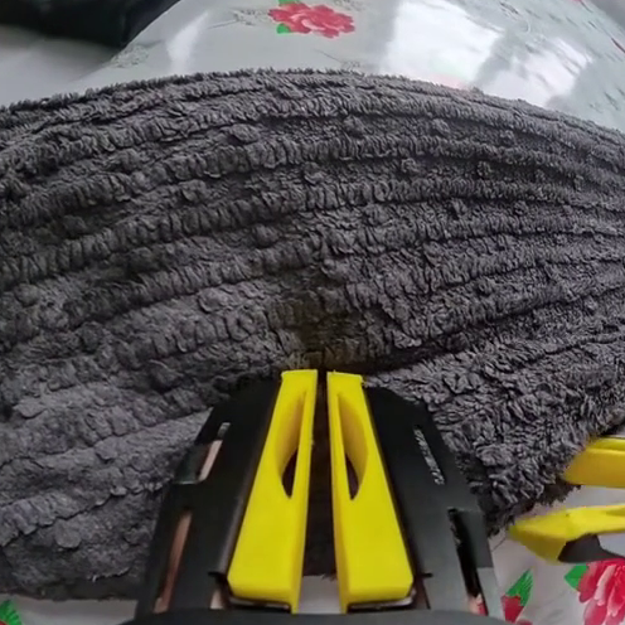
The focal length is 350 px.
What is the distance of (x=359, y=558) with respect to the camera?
58 millimetres

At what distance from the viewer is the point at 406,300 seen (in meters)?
0.175

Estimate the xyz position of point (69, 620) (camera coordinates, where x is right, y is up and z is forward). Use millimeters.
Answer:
(-139, -159, 118)

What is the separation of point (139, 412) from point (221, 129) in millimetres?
137

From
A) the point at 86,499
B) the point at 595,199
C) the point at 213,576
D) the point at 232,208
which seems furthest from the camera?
the point at 595,199

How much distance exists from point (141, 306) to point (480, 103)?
26.0 centimetres

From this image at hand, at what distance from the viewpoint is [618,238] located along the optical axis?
0.792 ft

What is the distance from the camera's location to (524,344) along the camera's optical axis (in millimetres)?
181

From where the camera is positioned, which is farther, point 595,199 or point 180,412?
point 595,199

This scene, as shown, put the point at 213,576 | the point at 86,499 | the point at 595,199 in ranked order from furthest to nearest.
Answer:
the point at 595,199 > the point at 86,499 > the point at 213,576

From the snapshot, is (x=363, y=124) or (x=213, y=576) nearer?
(x=213, y=576)

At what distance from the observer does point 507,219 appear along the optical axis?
0.672 feet

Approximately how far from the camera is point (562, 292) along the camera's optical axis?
0.202 meters

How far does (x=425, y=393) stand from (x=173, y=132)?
0.174 metres

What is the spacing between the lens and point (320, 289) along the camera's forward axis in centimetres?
16.1

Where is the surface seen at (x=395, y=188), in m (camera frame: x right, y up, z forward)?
(0.043, 0.068, 0.185)

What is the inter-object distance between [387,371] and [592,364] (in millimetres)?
138

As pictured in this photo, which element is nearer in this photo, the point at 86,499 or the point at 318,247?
the point at 86,499

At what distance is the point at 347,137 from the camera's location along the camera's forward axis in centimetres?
17.9

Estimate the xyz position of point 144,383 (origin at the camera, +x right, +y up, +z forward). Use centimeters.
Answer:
(-7.1, -2.8, 13.9)

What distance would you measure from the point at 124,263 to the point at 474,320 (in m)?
0.173

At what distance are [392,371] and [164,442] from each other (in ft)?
0.356

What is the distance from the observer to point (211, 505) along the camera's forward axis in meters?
0.069
